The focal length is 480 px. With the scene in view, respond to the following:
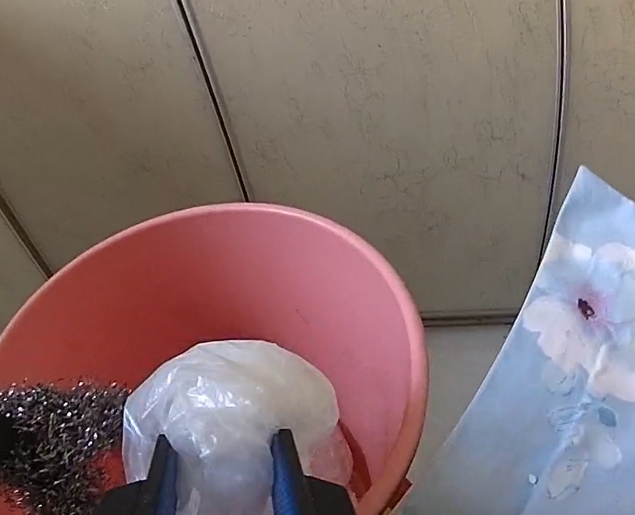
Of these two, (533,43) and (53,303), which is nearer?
(53,303)

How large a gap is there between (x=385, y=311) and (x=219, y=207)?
120 mm

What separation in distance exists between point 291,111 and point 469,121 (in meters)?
0.204

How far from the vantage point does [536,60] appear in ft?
1.493

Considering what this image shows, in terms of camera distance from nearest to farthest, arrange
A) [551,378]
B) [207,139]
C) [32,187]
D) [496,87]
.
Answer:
1. [551,378]
2. [496,87]
3. [207,139]
4. [32,187]

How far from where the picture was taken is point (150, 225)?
276 millimetres

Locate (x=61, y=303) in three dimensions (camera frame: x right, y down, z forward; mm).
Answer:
(-152, 25, 255)

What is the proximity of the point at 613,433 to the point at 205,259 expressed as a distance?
245 millimetres

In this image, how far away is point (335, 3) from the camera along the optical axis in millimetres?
439

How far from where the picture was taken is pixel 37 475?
125mm

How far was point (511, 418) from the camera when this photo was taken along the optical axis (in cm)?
16.1

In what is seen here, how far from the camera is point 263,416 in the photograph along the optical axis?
0.374 ft

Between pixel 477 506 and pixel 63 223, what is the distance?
68.6 centimetres

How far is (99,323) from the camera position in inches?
10.89

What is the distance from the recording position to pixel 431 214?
61.1 centimetres

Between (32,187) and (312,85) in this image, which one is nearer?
(312,85)

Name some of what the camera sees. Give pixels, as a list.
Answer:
- crumpled clear plastic bag [221,418]

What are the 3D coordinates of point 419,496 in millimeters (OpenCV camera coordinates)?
(37, 77, 143)
